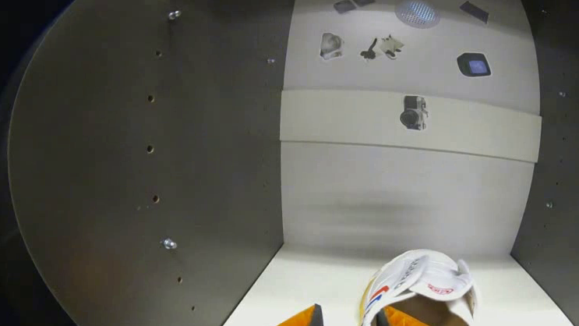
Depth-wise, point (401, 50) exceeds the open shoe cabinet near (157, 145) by 142 mm.
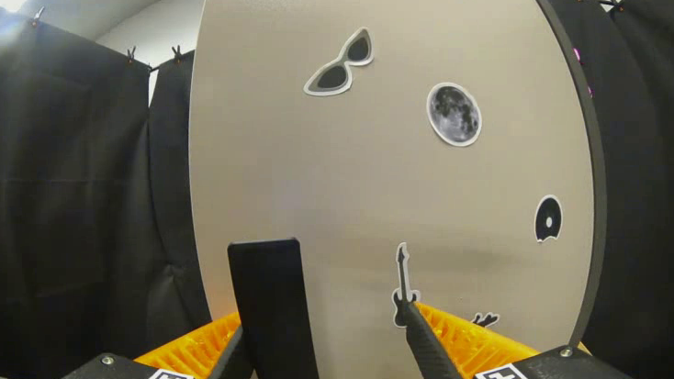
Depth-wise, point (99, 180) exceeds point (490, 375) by 770 mm.
